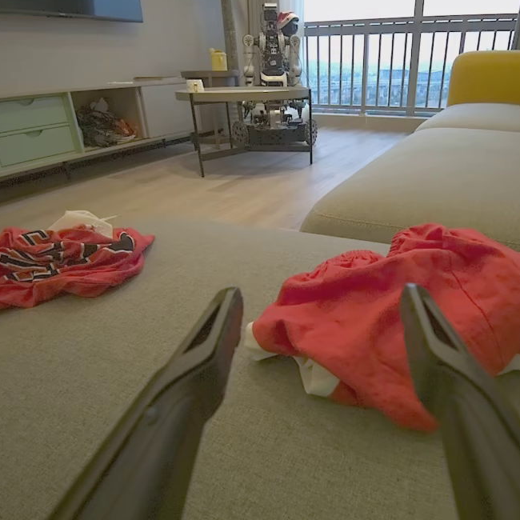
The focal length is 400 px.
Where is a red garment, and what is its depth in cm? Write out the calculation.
Location: (24, 266)
Edges: (28, 231), (40, 301)
Apparent span = √((40 - 28)² + (301 - 231)²) = 71 px
Physical span ≈ 7.4 cm
Distance = focal length × physical span / apparent span = 400 × 7.4 / 71 = 41.7 cm
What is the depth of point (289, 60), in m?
2.919
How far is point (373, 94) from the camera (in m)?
3.974
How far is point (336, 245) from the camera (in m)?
0.517
